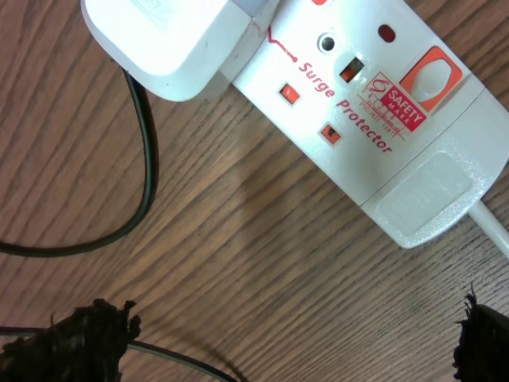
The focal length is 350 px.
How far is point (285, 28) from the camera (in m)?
0.127
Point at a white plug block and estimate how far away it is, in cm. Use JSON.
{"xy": [175, 43], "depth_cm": 10.3}
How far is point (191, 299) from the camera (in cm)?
20.2
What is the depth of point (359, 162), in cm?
13.7
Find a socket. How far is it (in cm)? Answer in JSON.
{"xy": [387, 119], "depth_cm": 13.1}
